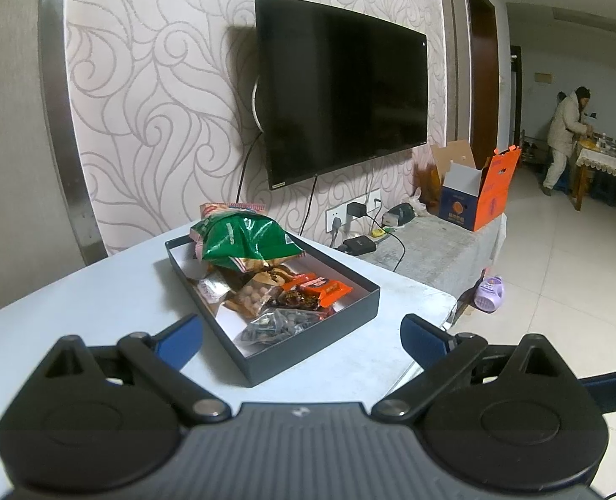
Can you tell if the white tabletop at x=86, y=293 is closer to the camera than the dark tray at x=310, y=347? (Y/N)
N
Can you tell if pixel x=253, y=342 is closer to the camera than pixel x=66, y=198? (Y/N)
Y
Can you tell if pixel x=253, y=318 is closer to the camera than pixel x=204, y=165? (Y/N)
Y
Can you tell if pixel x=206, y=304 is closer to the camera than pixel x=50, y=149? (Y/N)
Y
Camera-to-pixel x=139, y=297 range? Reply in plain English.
Roughly 40.9 cm.
